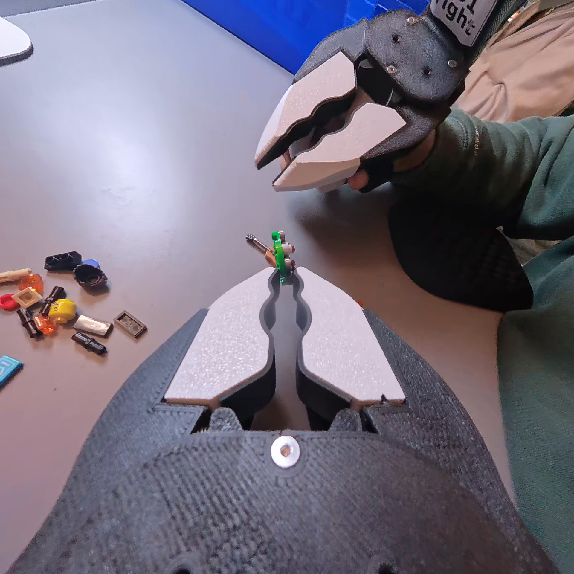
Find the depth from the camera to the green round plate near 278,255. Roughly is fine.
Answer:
126 mm.
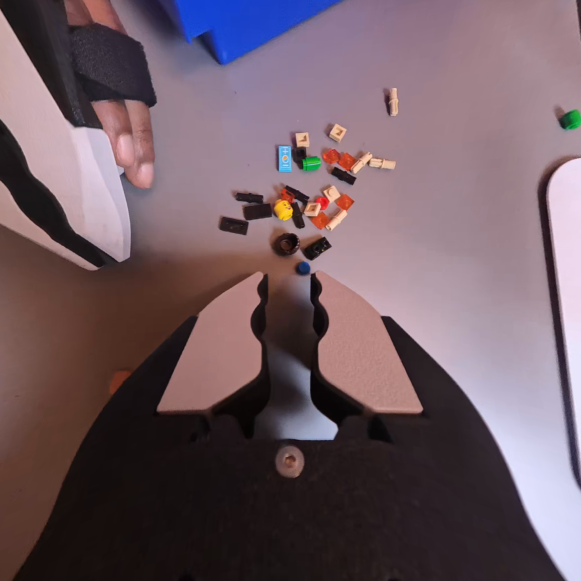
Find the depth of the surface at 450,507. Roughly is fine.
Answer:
44 mm.
